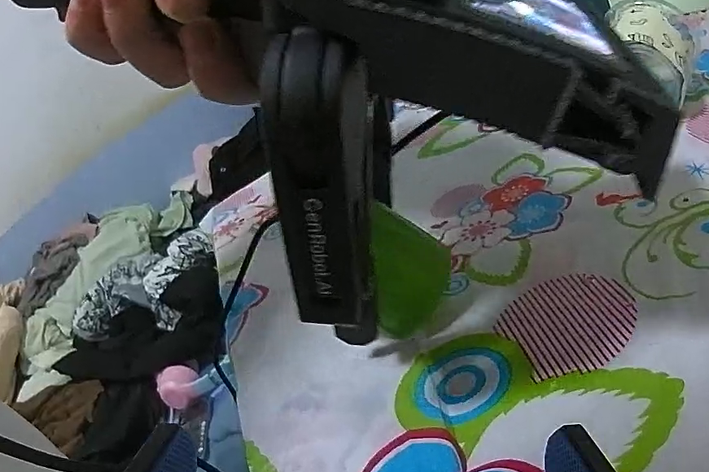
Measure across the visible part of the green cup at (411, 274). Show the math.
True size ≈ 5.2 cm
Edge pixels: (411, 221), (411, 338)
Size in pixels = 338 - 221 = 117 px
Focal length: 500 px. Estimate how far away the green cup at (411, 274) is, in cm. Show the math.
Distance = focal length × true size / size in pixels = 500 × 5.2 / 117 = 22.2 cm
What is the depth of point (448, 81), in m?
0.109
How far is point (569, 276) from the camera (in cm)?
21.1
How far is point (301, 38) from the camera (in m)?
0.100
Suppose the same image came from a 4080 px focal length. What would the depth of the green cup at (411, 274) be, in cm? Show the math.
Distance = focal length × true size / size in pixels = 4080 × 5.2 / 117 = 181.3 cm
